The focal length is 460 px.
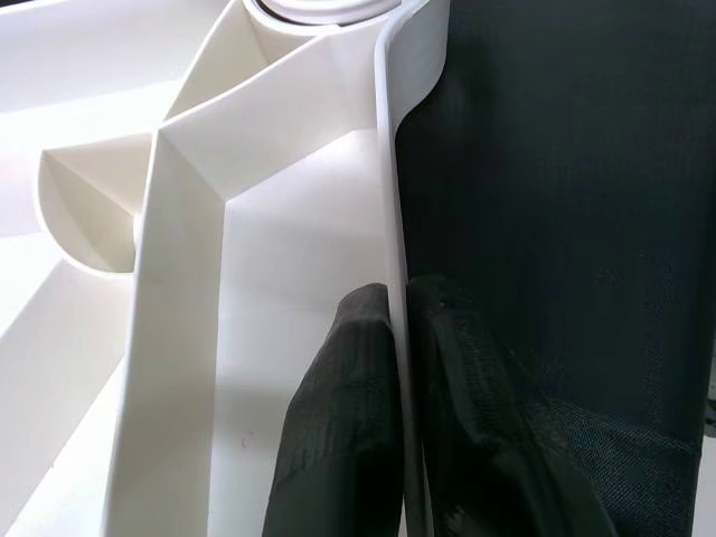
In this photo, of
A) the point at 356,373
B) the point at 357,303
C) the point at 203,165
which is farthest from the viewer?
the point at 203,165

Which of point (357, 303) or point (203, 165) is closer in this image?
point (357, 303)

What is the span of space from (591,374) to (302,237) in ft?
0.227

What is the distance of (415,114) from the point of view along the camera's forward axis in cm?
11.7

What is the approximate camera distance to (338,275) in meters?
0.100

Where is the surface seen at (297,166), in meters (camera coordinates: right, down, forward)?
(-0.017, -0.027, 0.121)

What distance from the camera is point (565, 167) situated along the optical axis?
105 mm

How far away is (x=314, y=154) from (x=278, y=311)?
0.142 feet

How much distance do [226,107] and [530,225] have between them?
76 mm

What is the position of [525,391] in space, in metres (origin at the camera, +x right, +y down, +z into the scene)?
(0.022, 0.016, 0.060)

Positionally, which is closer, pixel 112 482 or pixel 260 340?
pixel 112 482

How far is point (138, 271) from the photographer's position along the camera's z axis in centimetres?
8.1

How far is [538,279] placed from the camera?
9.3 centimetres

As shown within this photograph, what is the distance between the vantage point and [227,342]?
0.107 metres

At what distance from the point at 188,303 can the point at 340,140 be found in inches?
2.39

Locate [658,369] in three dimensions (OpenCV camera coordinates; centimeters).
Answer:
(5.5, 1.9, 8.4)

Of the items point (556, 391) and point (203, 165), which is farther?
point (203, 165)

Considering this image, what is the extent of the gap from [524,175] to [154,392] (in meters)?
0.094

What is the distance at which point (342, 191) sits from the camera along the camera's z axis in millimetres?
113

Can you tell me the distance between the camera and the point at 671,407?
80 millimetres

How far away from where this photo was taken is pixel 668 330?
8.6cm

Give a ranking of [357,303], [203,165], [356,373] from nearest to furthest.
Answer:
1. [356,373]
2. [357,303]
3. [203,165]

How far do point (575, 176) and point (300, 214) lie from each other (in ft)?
0.218
